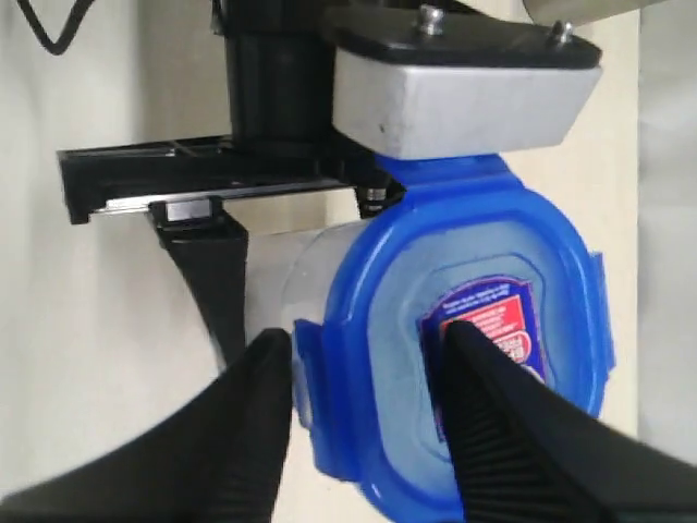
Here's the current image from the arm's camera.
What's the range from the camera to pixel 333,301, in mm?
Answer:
About 109 mm
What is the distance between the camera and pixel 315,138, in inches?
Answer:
About 6.3 in
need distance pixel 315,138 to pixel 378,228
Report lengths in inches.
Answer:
About 2.3 in
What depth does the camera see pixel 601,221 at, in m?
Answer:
About 0.386 m
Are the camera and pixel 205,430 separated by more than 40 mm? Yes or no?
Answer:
Yes
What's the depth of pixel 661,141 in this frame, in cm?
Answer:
About 41.1 cm
